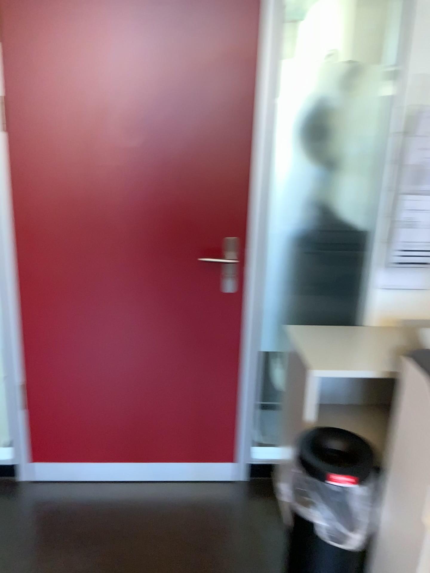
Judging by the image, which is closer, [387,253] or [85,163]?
[85,163]

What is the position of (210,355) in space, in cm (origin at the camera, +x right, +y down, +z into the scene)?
(-2, 32, 203)

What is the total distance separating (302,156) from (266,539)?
151cm

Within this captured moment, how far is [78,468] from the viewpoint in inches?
85.4

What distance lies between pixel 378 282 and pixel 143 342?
1.02 metres

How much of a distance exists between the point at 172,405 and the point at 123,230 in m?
0.79

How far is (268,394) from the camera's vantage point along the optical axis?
2.12 metres

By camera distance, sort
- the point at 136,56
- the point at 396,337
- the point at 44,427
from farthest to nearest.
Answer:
the point at 44,427 > the point at 396,337 > the point at 136,56

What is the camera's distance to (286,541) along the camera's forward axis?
1880 mm

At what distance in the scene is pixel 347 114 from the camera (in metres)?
1.88

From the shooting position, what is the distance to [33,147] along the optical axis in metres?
1.79

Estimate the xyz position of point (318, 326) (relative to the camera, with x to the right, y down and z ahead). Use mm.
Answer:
(412, 185, 1901)

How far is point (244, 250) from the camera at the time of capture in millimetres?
1909

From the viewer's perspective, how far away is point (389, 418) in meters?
2.00

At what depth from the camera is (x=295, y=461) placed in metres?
1.61

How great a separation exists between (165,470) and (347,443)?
35.9 inches

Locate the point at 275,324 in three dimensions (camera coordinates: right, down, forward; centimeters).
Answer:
(26, 18, 200)

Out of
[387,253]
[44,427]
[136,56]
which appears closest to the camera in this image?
[136,56]

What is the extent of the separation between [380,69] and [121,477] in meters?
2.04

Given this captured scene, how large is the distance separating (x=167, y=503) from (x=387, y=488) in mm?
1015

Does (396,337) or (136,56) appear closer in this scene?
(136,56)

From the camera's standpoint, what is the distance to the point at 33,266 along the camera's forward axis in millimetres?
1913

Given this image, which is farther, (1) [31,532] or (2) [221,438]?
(2) [221,438]
